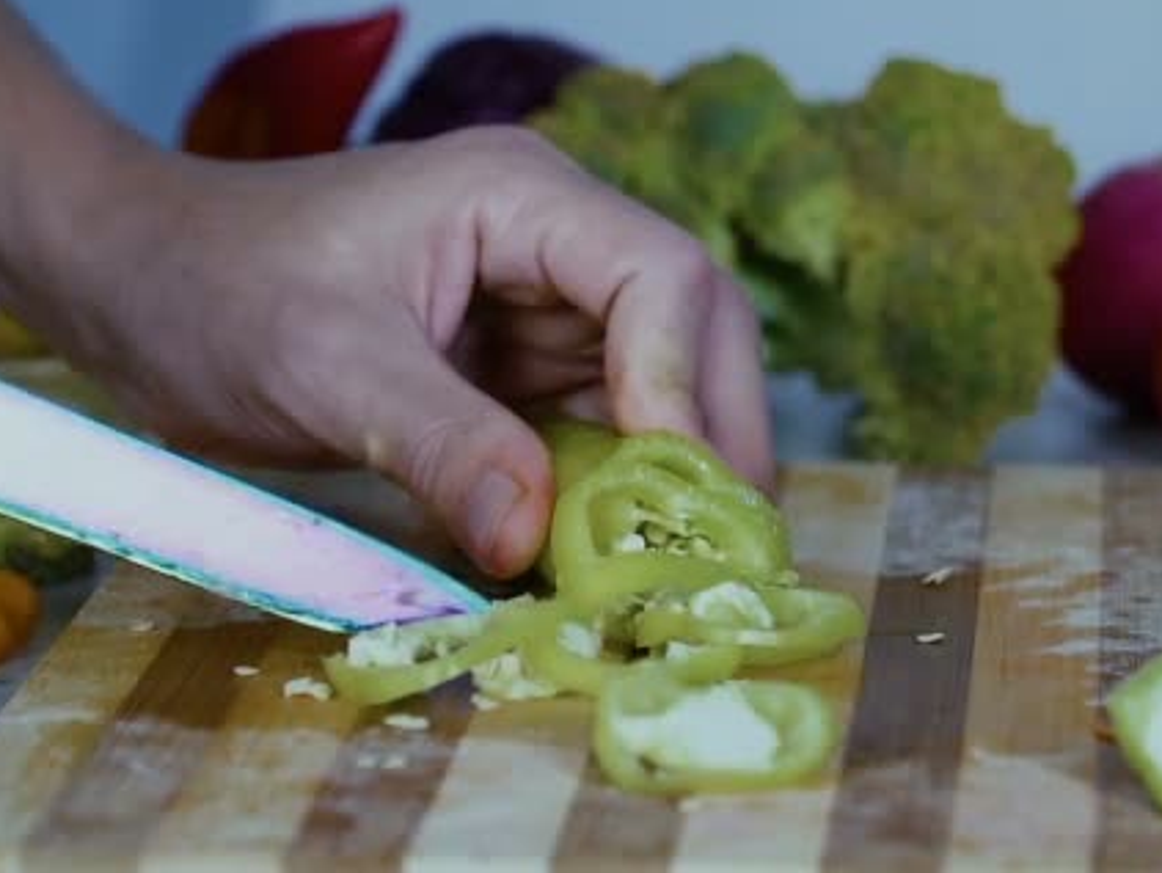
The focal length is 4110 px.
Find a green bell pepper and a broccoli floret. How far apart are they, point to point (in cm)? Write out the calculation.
Green bell pepper: pixel (656, 508), depth ≈ 87.7 cm
Broccoli floret: pixel (860, 229), depth ≈ 105.2 cm
Difference across the image ≈ 8.4 cm
Depth difference = 105.2 - 87.7 = 17.5 cm
Total distance = √(difference across the image² + depth difference²) = √(8.4² + 17.5²) = 19.4 cm
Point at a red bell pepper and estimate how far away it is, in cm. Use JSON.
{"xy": [293, 89], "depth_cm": 113.4}
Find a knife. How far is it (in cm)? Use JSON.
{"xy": [163, 510], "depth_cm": 83.4}
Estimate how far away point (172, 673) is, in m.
0.854
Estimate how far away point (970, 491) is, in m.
0.978
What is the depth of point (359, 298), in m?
0.916
